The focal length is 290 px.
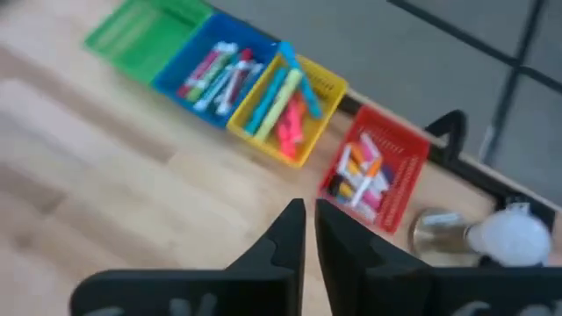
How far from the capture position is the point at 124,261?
36.3cm

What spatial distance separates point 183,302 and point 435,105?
174.1 centimetres

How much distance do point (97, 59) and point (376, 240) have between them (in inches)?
20.45

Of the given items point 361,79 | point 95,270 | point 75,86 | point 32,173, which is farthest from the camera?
point 361,79

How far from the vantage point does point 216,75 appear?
17.38 inches

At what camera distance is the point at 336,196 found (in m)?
0.399

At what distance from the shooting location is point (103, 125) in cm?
41.4

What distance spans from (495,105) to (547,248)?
5.374 ft

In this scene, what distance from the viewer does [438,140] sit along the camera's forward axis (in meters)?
0.467

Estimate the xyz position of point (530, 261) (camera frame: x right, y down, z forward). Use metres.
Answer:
(0.252, 0.103, 0.287)

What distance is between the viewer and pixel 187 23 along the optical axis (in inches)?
18.45

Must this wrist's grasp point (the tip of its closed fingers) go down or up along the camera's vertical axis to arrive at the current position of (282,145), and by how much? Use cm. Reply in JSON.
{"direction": "up", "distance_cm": 3.9}

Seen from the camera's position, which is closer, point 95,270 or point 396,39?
point 95,270

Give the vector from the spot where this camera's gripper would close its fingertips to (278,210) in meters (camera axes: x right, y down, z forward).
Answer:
(-0.015, 0.054, 0.300)

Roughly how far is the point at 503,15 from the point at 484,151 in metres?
0.999

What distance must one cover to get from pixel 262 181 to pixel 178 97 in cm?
16.4

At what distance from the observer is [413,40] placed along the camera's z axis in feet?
5.411

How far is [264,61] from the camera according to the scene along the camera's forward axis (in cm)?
44.9

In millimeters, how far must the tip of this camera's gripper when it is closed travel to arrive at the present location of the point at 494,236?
307

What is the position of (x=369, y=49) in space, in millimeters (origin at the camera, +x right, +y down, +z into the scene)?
(487, -617, 1591)

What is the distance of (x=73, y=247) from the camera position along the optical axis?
0.361 meters

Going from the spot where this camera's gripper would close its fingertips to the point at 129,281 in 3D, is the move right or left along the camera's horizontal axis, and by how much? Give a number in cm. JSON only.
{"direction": "left", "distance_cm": 3.0}

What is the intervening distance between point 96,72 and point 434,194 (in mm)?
559

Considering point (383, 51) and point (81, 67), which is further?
point (383, 51)

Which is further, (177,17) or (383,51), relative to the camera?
(383,51)

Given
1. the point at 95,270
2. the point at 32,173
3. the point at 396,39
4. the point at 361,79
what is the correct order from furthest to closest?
the point at 396,39 → the point at 361,79 → the point at 32,173 → the point at 95,270

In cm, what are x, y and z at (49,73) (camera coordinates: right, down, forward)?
(-35.2, -13.1, 42.8)
